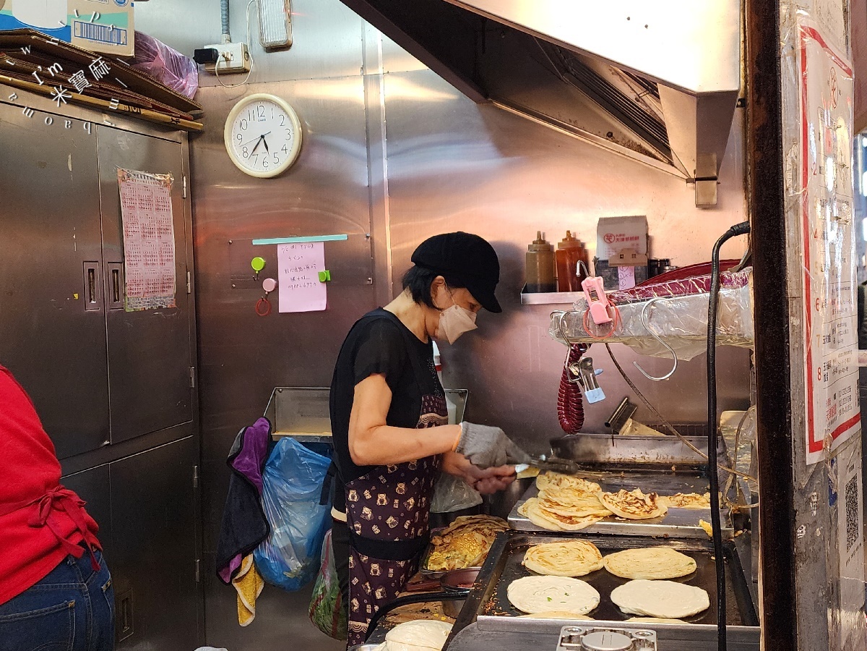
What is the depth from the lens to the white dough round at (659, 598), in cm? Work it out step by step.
Opposite edges: (610, 596), (709, 601)
Physical span across the line of sight ≈ 22.1 cm
Apparent span = √((709 - 610)² + (601 - 596)²) = 99 px
Focal length ≈ 770 px
Depth = focal length · physical span / apparent span = 770 · 22.1 / 99 = 171.9 cm
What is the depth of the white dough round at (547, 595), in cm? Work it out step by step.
Opposite edges: (507, 594), (599, 596)
Physical span across the line of sight ≈ 21.2 cm
Apparent span = √((599 - 507)² + (596 - 594)²) = 92 px
Depth = focal length · physical span / apparent span = 770 · 21.2 / 92 = 177.4 cm
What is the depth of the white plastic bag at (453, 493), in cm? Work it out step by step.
Opposite edges: (431, 499), (482, 499)
Physical span across the line of sight ≈ 19.9 cm
Apparent span = 482 - 431 = 51 px
Depth = focal length · physical span / apparent span = 770 · 19.9 / 51 = 300.5 cm
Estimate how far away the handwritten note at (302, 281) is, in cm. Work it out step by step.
Opposite edges: (302, 243), (302, 312)
Physical span across the line of sight ≈ 33.6 cm
Apparent span = 312 - 243 = 69 px
Depth = focal length · physical span / apparent span = 770 · 33.6 / 69 = 375.0 cm
